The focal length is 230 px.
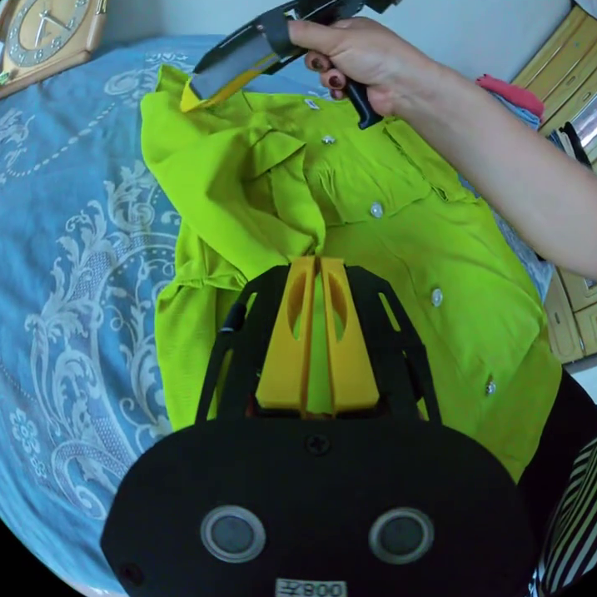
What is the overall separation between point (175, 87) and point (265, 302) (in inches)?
12.11

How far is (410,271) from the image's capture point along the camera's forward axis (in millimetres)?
262

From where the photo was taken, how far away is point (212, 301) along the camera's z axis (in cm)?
17.9

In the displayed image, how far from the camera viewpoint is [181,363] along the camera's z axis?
0.512 feet

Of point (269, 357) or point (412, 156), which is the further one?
point (412, 156)

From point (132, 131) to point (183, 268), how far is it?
22.6cm

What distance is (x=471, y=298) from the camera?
0.278 meters

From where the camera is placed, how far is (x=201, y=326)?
0.169m

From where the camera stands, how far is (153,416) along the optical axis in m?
0.141

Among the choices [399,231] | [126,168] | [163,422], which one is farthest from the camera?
[399,231]

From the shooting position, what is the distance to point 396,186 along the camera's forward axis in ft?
1.030

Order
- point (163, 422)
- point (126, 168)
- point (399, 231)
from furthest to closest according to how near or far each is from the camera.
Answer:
point (399, 231)
point (126, 168)
point (163, 422)

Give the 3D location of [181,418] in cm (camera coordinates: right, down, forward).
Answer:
(-8.2, 8.5, 14.3)

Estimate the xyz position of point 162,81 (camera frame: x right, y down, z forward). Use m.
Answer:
(-0.179, -0.260, 0.180)

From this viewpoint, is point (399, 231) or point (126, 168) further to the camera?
point (399, 231)

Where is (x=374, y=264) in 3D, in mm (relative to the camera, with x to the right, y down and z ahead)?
(85, -37, 252)

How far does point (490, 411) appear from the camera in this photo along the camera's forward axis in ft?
0.756

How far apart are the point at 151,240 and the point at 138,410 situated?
0.141m

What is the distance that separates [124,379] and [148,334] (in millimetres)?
40

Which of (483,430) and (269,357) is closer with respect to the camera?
(269,357)

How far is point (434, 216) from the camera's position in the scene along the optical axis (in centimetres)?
31.5

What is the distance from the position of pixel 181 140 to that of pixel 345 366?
251 mm

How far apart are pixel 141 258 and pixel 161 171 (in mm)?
82
